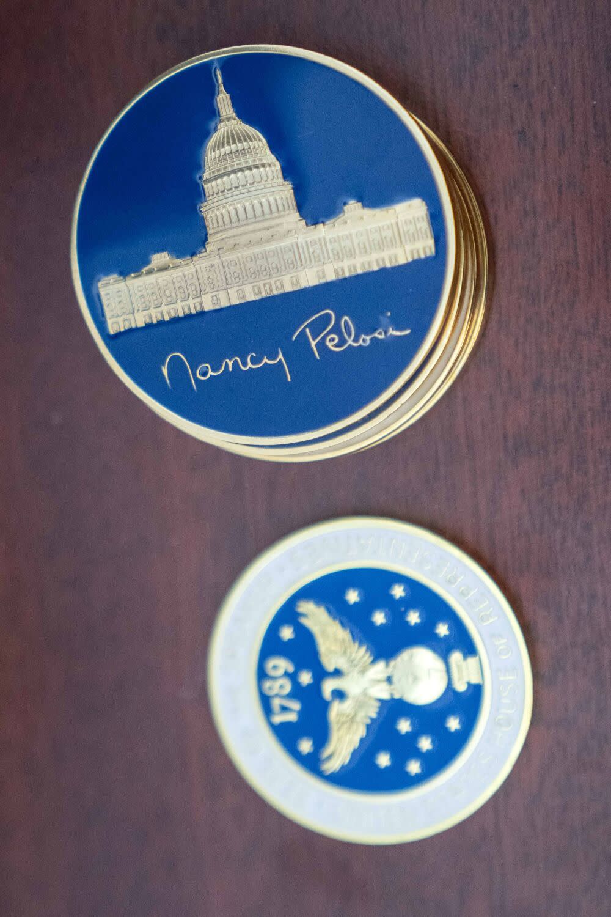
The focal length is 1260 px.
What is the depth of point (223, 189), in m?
0.14
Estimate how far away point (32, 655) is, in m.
0.16
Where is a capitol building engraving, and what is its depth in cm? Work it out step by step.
Position in the image: (260, 238)
Edge pixels: (98, 284), (422, 202)
Size in pixels = √((422 − 98)² + (284 − 202)²) = 334 px
Physical size ≈ 3.8 cm
Distance from the camera = focal length × physical size ÷ size in pixels = 1260 × 3.8 ÷ 334 = 14.3 cm
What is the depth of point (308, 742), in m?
0.15
